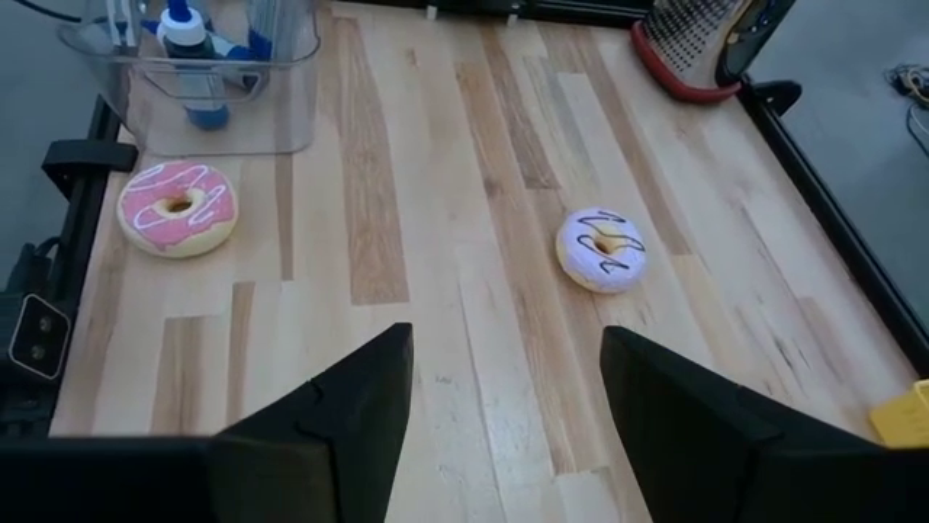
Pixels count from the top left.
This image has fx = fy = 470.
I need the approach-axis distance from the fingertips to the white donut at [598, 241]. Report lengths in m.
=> 0.315 meters
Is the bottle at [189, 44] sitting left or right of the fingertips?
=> left
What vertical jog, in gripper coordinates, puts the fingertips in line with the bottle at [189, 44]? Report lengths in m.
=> 0.089 meters up
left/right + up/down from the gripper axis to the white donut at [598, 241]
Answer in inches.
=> 4.4 inches to the right, 3.0 inches down
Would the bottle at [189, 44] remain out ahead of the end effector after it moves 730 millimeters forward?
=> no
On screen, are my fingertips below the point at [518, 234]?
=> yes
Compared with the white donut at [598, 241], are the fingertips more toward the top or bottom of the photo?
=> bottom
